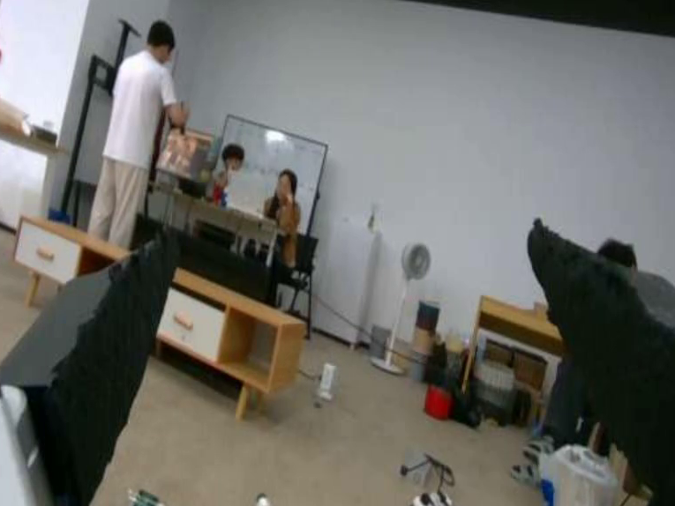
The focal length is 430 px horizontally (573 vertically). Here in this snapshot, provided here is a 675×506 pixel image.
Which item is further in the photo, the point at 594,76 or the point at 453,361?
the point at 594,76

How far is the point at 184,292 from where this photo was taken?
2135 millimetres

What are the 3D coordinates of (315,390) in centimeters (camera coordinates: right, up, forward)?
(-14.9, -67.8, 282.2)

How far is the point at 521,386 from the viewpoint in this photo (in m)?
4.000

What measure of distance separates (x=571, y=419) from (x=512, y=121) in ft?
9.740

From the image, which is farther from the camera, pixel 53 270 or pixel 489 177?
pixel 489 177

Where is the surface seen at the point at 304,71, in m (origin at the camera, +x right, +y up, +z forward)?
(-0.425, 1.744, 5.470)

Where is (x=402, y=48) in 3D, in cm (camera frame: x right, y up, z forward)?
(77.3, 183.6, 515.3)

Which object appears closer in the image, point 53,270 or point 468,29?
point 53,270

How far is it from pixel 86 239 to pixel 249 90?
3622 millimetres

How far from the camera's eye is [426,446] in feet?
8.291

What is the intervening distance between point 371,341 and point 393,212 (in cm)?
114.5

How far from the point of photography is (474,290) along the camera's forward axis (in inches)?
184.18

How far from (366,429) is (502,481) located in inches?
29.94

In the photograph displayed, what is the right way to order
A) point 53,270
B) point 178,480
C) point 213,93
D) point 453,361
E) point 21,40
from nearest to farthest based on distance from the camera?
point 178,480, point 53,270, point 453,361, point 21,40, point 213,93

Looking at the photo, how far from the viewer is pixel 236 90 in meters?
5.718

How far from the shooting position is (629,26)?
449.6 centimetres

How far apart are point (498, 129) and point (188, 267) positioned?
364.5 centimetres

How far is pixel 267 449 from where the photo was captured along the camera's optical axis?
181.7 cm

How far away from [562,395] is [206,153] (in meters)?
2.942

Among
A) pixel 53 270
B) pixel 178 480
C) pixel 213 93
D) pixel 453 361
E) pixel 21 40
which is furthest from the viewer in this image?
pixel 213 93

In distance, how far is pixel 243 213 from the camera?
3.398m

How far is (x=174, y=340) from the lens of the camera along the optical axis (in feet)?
6.879
